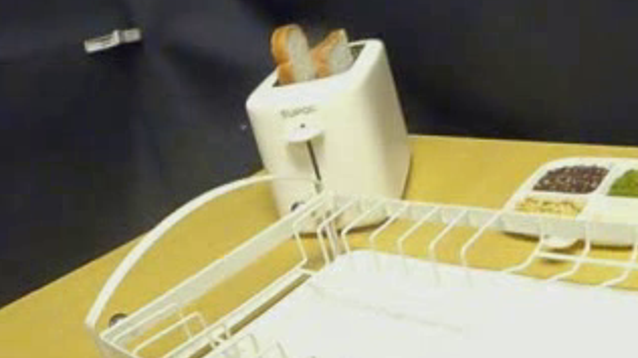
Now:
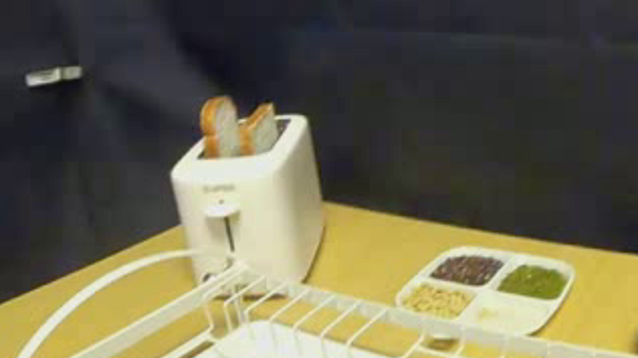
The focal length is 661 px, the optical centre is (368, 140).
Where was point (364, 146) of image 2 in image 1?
[443, 74]
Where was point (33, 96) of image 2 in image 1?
[92, 62]
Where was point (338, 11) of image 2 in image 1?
out of view
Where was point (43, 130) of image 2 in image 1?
[106, 95]
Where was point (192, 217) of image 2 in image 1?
[272, 145]
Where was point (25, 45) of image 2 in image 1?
[78, 13]
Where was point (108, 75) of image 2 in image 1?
[168, 35]
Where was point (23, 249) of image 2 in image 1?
[98, 222]
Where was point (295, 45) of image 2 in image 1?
out of view
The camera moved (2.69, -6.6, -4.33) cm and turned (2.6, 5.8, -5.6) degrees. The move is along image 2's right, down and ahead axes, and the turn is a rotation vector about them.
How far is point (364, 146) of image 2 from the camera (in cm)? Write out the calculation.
Match in image 1: (443, 74)
Lens distortion: too large to triangulate
Estimated depth ≈ 91.5 cm
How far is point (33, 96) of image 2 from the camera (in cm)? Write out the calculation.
Match in image 1: (92, 62)
Lens distortion: too large to triangulate
Estimated depth ≈ 106.0 cm
